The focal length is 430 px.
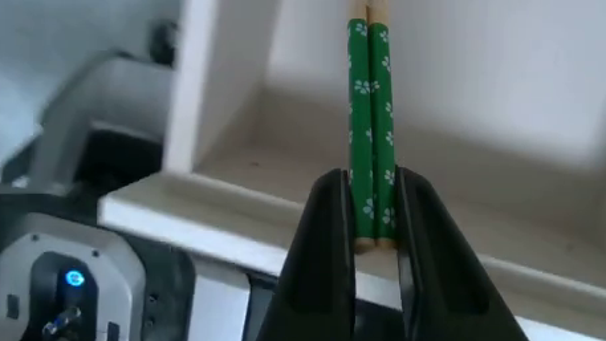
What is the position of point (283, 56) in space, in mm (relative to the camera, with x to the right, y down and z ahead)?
(-17, -104, 405)

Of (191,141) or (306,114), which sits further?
(306,114)

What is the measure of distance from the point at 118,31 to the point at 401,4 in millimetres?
611

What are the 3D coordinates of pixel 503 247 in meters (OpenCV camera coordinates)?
(0.150, 0.057, 0.309)

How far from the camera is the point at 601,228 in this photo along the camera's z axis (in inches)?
14.15

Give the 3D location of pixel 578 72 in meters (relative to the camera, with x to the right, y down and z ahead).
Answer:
(0.245, -0.088, 0.368)

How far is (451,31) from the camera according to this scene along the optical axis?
15.26 inches

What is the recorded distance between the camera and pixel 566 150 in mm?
379

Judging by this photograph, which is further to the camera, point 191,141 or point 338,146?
point 338,146

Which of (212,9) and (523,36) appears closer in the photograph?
(212,9)

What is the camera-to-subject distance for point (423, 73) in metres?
0.396

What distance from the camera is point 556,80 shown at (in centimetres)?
37.4

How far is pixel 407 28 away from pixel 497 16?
3.16 inches

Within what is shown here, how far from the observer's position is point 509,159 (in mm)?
392

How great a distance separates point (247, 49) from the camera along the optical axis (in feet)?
1.135

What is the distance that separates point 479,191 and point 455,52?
13.2 centimetres

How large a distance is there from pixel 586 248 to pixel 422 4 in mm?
257

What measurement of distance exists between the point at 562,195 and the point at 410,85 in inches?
6.98

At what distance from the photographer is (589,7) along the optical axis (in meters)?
0.361

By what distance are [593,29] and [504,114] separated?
102 mm

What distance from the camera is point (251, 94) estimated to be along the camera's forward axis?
383 mm
